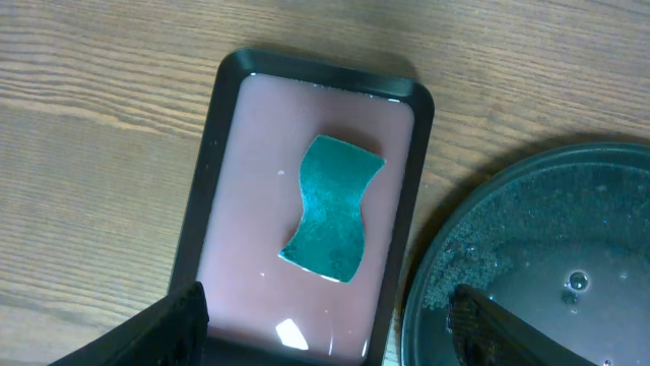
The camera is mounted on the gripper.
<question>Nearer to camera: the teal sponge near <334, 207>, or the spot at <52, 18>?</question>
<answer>teal sponge near <334, 207></answer>
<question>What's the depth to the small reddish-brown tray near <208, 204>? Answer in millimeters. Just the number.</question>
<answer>306</answer>
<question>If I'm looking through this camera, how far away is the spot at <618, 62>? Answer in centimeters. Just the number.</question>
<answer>31.2</answer>
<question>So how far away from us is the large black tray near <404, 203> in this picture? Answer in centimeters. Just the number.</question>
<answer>30.3</answer>
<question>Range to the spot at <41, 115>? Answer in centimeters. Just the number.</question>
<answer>32.6</answer>
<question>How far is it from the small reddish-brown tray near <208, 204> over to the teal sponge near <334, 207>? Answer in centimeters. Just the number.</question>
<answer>11.9</answer>
